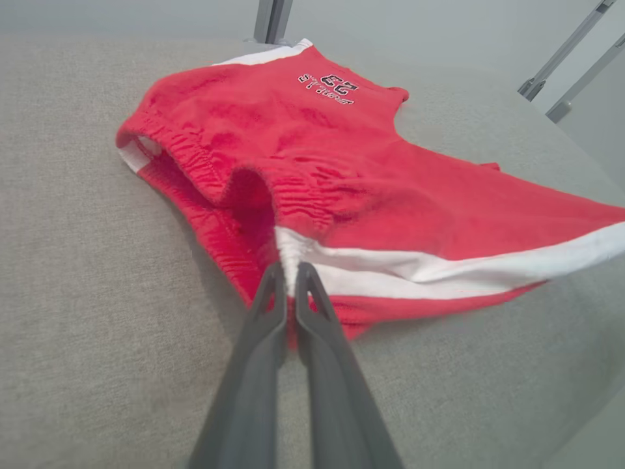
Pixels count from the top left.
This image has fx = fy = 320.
Estimate depth: the surface at (496, 406). Measure in mm. Just the number. Answer: 208
Estimate depth: the surface at (136, 197). Measure in mm. Just the number. Answer: 196
Estimate depth: the surface at (553, 154). Measure in mm. Just the number. Answer: 472
Estimate depth: the surface at (379, 79). Measure in mm. Just the number. Answer: 421
